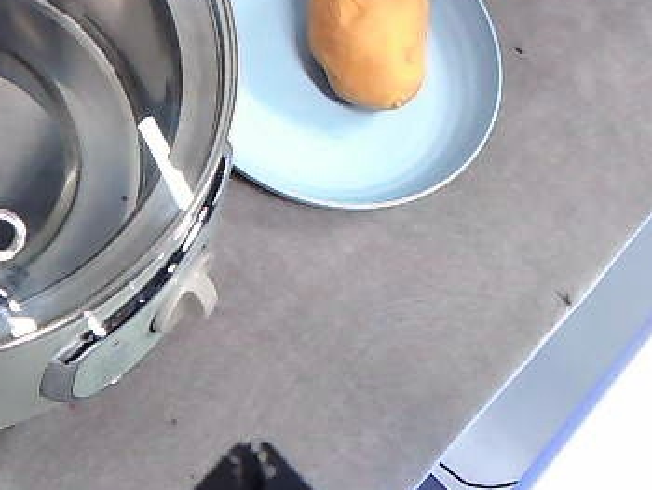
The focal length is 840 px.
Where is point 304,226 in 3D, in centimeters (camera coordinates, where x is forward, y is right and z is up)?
(45.4, -1.2, 1.0)

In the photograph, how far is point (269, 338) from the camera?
1.394 feet

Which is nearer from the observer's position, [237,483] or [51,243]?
[237,483]

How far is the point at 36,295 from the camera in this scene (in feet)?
0.874

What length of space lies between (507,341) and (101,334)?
25.1cm

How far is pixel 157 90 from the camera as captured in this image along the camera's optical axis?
0.352 meters

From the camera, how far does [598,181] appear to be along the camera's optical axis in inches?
20.54

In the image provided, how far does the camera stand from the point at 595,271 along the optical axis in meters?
0.497

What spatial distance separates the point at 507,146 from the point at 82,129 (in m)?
0.251

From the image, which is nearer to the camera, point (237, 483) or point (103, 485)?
point (237, 483)

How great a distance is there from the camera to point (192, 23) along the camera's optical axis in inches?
13.14

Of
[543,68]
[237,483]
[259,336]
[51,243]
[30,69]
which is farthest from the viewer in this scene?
[543,68]

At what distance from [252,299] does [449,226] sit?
12.4 centimetres

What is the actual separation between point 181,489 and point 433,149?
0.233 metres

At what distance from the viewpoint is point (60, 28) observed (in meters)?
0.387

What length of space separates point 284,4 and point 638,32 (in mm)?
237

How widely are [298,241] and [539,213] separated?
0.147 meters

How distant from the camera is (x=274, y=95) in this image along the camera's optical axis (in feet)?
1.551

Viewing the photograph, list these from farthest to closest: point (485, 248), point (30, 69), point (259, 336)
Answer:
1. point (485, 248)
2. point (259, 336)
3. point (30, 69)

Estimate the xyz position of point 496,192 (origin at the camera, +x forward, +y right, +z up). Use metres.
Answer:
(0.498, 0.097, 0.029)

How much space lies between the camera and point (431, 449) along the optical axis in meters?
0.428

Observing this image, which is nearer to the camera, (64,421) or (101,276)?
(101,276)

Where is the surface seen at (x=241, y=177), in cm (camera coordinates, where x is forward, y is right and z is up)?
(45.2, -4.5, 3.6)
